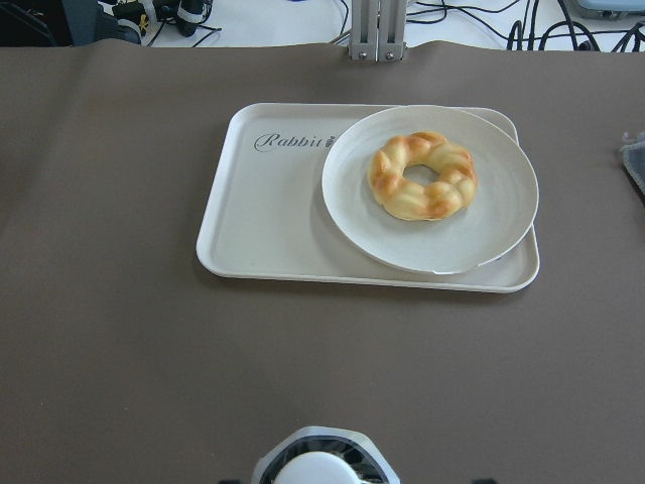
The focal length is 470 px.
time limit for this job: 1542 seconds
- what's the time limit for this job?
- 1542 seconds
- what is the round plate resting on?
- a white tray
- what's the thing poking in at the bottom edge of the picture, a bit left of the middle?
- it's a grey and white rounded device part, probably part of the gripper.
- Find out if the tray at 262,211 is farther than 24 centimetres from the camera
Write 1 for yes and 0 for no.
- 1
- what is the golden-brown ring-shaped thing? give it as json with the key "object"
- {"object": "bread ring"}
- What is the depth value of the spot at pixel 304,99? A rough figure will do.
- It's 55 centimetres away.
